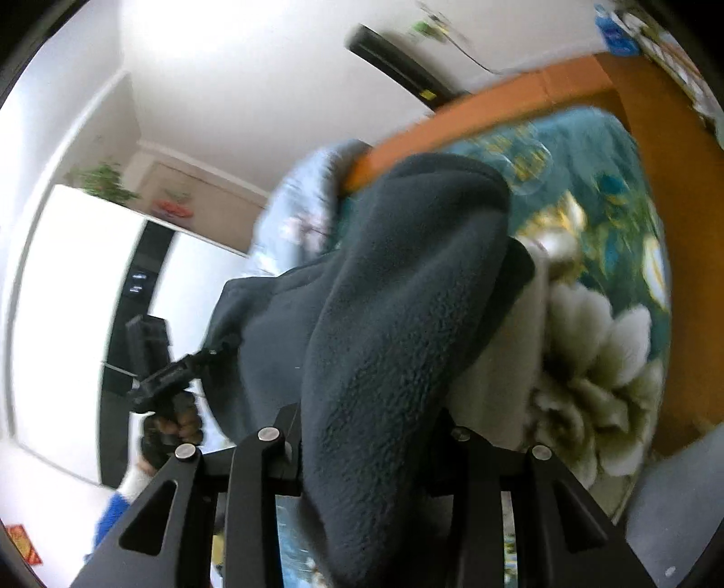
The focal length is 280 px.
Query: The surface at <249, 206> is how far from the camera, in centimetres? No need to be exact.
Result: around 309 cm
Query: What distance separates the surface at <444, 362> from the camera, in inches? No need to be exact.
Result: around 3 in
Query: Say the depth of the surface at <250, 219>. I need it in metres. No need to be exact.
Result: around 3.11 m
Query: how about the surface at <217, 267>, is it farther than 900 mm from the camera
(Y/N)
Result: Y
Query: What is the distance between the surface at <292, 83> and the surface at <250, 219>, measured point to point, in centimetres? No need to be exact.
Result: around 200 cm
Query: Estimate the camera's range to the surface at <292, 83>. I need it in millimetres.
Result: around 1371 mm
